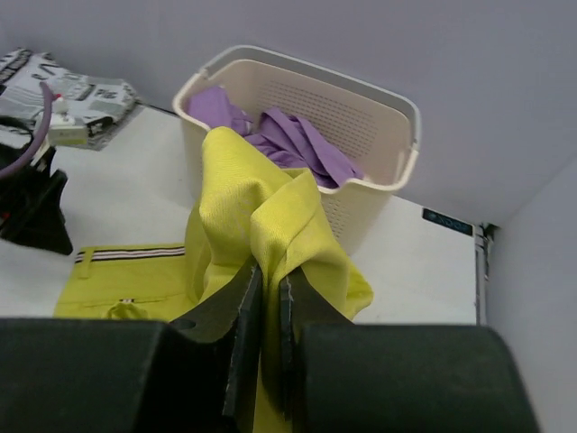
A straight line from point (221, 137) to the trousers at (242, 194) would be 40 mm long.
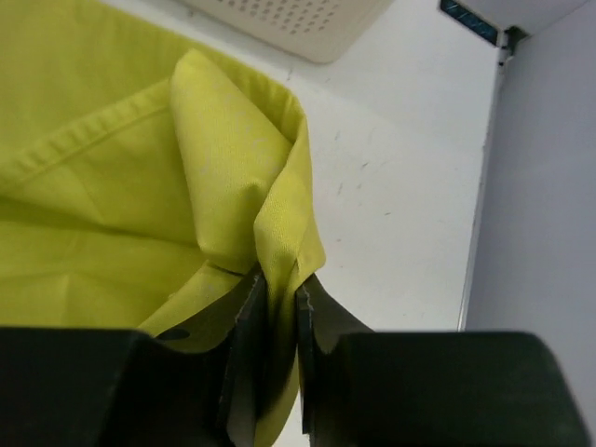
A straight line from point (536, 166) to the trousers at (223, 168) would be 459 mm long.
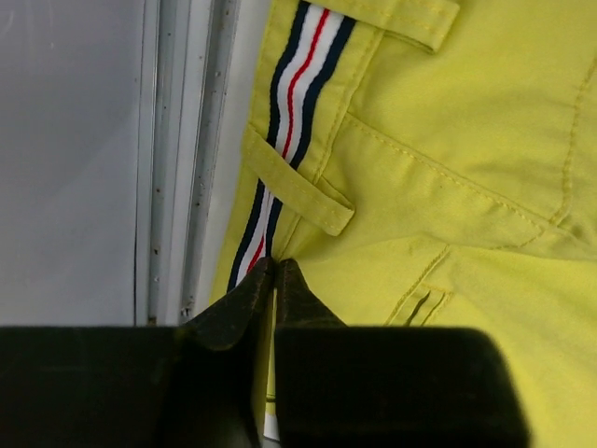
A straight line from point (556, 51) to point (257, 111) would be 102 mm long.
